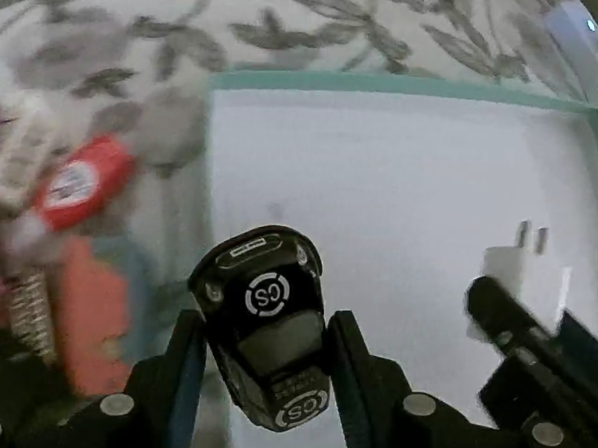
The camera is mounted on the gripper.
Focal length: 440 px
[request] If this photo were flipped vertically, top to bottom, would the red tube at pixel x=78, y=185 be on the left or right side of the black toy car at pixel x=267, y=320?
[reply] left
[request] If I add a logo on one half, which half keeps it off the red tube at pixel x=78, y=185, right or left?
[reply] right
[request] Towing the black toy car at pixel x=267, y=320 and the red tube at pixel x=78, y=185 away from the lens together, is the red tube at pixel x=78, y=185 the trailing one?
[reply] no
